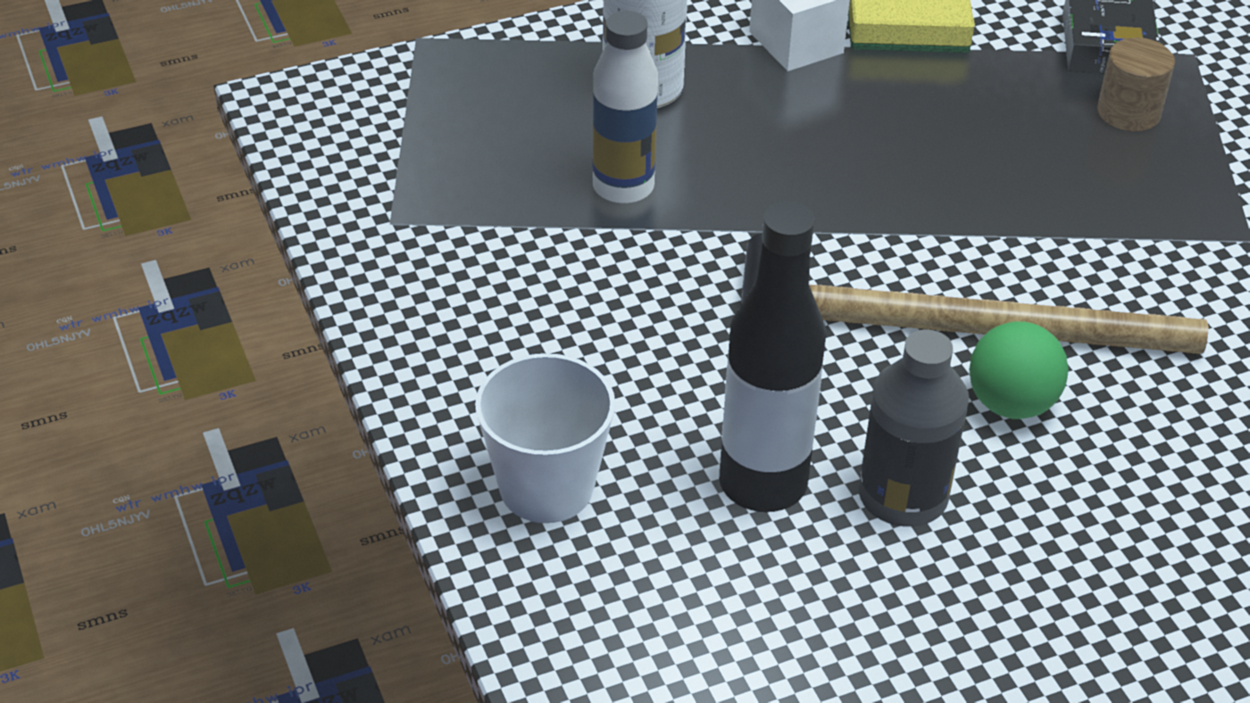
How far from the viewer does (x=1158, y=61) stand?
1.598 meters

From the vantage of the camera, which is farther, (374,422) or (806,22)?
(806,22)

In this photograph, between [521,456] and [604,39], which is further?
[604,39]

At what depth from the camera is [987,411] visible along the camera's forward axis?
1.404 meters

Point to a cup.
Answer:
(545, 420)

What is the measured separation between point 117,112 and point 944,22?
4.592 ft

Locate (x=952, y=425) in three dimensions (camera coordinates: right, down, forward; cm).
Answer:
(20.5, 4.6, 126.7)

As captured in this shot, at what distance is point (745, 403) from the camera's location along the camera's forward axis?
1271 millimetres

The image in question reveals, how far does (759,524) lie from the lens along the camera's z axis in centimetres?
132.8

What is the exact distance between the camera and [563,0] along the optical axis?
2910 millimetres

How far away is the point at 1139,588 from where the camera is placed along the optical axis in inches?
50.99

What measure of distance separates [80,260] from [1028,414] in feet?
4.863

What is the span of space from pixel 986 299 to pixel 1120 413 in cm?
13.8

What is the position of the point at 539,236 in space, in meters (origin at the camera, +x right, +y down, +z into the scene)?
(-0.064, -0.086, 1.525)

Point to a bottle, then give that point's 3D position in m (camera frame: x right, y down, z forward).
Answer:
(913, 434), at (0.180, 0.052, 1.266)

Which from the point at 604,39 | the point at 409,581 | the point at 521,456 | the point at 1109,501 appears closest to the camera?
the point at 521,456

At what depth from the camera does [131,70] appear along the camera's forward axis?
277.7cm

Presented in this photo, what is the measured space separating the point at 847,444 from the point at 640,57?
324 mm

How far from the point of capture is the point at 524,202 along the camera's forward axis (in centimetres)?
155.1
